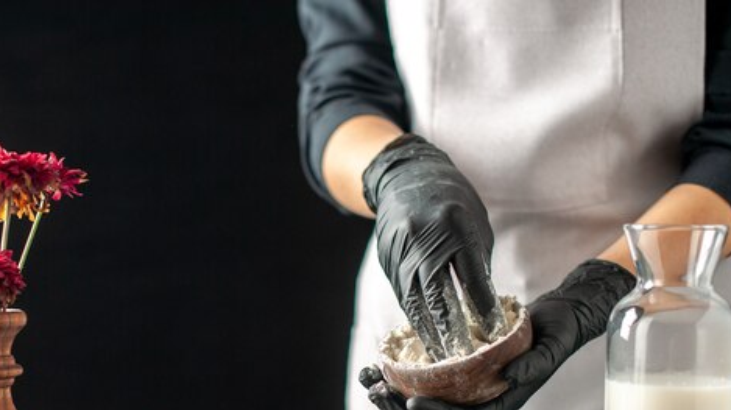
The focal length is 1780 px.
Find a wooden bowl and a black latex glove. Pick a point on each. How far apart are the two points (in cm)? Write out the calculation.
Wooden bowl: pixel (457, 370), depth ≈ 136.7 cm
Black latex glove: pixel (535, 364), depth ≈ 140.3 cm
Gap in the image plane ≈ 6.6 cm
Depth gap = 140.3 − 136.7 = 3.6 cm
Straight-line distance = √(gap in the image plane² + depth gap²) = √(6.6² + 3.6²) = 7.5 cm
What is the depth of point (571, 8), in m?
1.839
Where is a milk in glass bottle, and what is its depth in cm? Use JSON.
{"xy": [670, 396], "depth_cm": 126.2}
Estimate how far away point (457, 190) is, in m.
1.569
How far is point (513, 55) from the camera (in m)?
1.861
